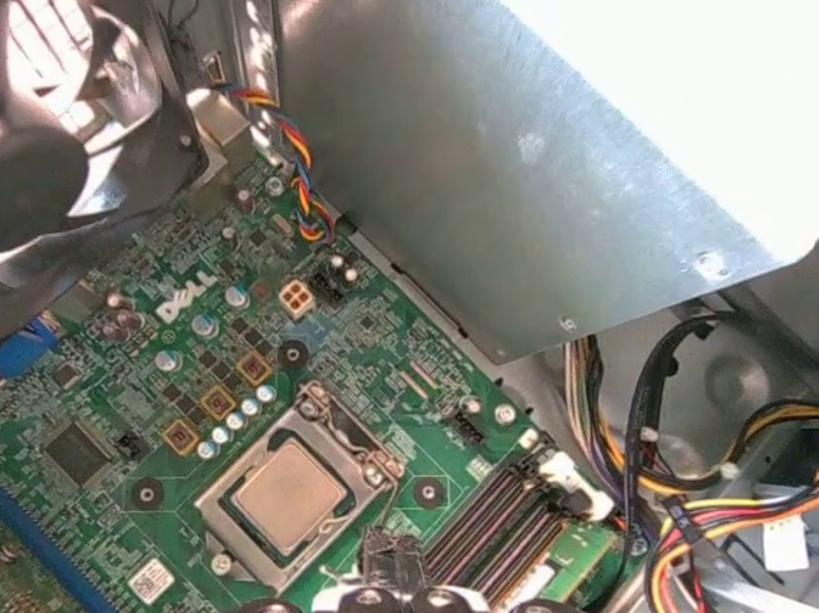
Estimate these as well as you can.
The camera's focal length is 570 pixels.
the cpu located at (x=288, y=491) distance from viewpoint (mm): 213
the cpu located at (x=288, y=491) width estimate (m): 0.034
